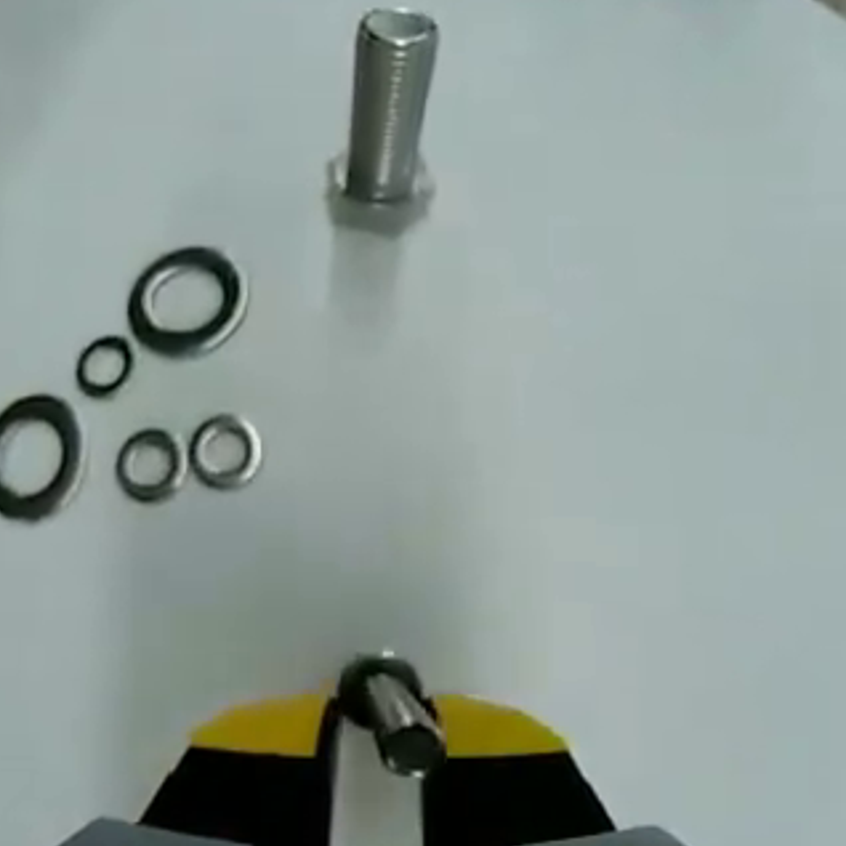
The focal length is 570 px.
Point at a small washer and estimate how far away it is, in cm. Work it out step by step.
Location: (219, 477)
Endpoints: (226, 416), (226, 488)
Span in the image = 488 - 416 = 72 px
Physical span: about 1.8 cm
Distance = focal length * physical span / span in the image = 570 * 1.8 / 72 = 14.2 cm
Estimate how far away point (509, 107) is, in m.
0.18
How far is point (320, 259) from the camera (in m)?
0.16
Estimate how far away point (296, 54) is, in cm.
18.2
